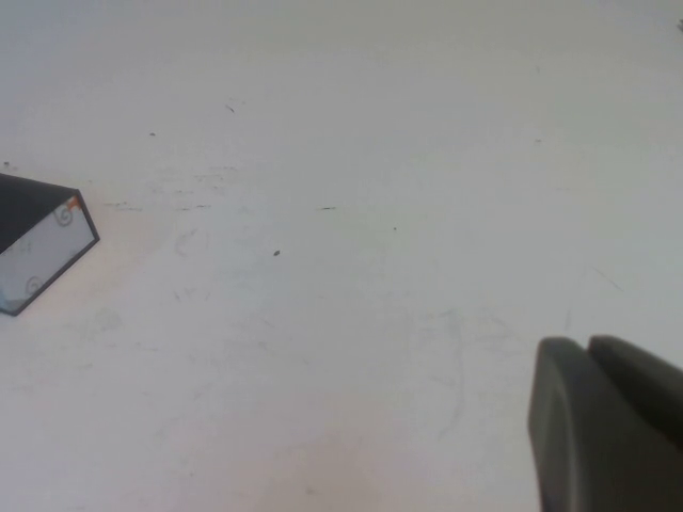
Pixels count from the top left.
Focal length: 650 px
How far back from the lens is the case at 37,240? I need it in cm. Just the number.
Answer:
34.8
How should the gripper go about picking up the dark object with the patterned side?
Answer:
Move over to the left so the whole object is in view, then grip it gently by two opposite sides.
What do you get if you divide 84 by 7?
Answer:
It's 12.
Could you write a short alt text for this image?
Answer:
A dark box-like object at the edge of a scuffed white surface, with part of a gripper in view.
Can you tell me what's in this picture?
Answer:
A scuffed, pale surface is mostly bare, with a dark box-like object with a patterned white side at the left edge and a blurry dark gripper at the lower right.
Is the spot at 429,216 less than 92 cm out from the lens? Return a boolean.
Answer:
true
